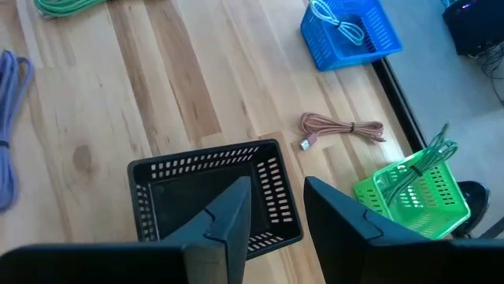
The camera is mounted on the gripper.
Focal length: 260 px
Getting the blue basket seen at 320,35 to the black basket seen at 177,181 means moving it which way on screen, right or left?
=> left
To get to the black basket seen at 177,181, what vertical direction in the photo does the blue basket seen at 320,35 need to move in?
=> down
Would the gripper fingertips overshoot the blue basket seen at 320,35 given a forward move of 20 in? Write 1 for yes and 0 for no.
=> 1
